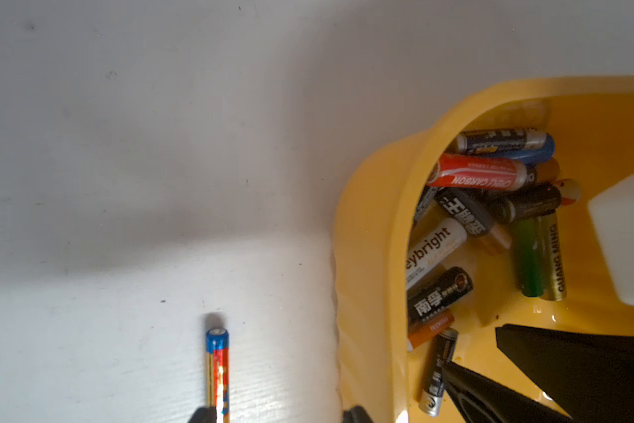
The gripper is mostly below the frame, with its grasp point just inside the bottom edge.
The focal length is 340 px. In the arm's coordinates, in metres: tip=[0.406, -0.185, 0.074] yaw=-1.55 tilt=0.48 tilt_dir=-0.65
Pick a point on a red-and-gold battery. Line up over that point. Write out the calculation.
Red-and-gold battery: pixel (218, 337)
Spot straight below the gripper: (242, 338)
Gap right in the image ≈ -0.012 m
Gap up in the image ≈ 0.004 m
Image right, in the arm's axes = (cos(yaw), sin(yaw)) = (cos(-1.55), sin(-1.55)) = (0.021, -1.000)
Image up, in the arm's axes = (-sin(yaw), cos(yaw)) = (1.000, 0.021)
Move = gap right × image right + gap up × image up = -0.012 × (0.021, -1.000) + 0.004 × (1.000, 0.021) = (0.004, 0.012) m
Goal = tip + move = (0.406, -0.185) + (0.004, 0.012) = (0.410, -0.173) m
Distance to move = √(0.004² + 0.012²) = 0.013 m
Lined up before the move (within 0.02 m)? 0.013 < 0.02, so yes
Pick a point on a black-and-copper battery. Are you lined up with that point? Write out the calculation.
Black-and-copper battery: pixel (444, 345)
Spot straight below the gripper: (242, 338)
Gap right in the image ≈ 0.103 m
Gap up in the image ≈ -0.014 m
Image right, in the arm's axes = (cos(yaw), sin(yaw)) = (cos(-1.55), sin(-1.55)) = (0.021, -1.000)
Image up, in the arm's axes = (-sin(yaw), cos(yaw)) = (1.000, 0.021)
Move = gap right × image right + gap up × image up = 0.103 × (0.021, -1.000) + (-0.014) × (1.000, 0.021) = (-0.012, -0.103) m
Goal = tip + move = (0.406, -0.185) + (-0.012, -0.103) = (0.394, -0.288) m
Distance to move = √((-0.012)² + (-0.103)²) = 0.104 m
Lined up (within 0.02 m)? 0.104 ≥ 0.02, so no
